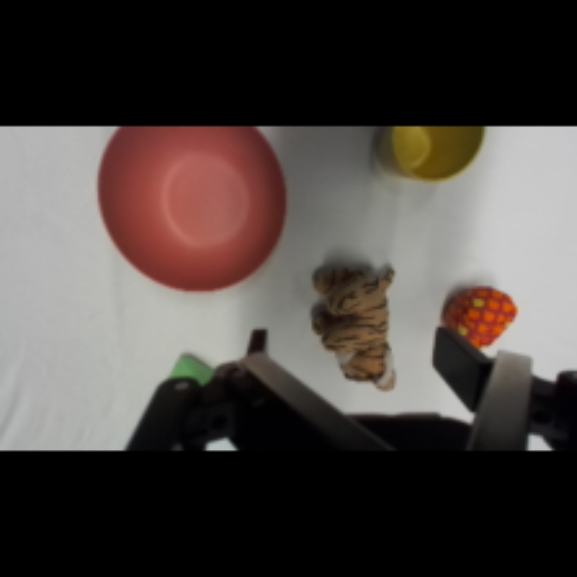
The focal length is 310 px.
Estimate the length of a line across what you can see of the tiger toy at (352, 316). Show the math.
Real span ≈ 13.3 cm
Edge pixels: (351, 261), (354, 379)
Span in pixels = √((354 - 351)² + (379 - 261)²) = 118 px
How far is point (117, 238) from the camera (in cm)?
29.2
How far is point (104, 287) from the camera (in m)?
0.361
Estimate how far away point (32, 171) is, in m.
0.331
